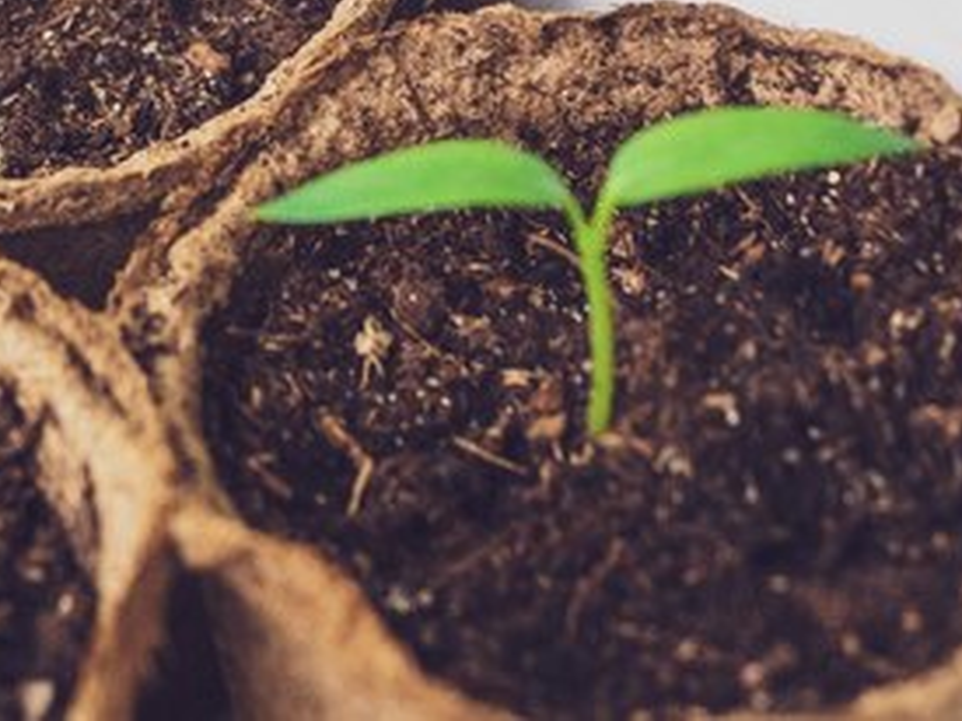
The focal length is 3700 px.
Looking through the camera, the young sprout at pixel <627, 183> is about 10.2 inches away.
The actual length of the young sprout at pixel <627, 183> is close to 1.8 inches.
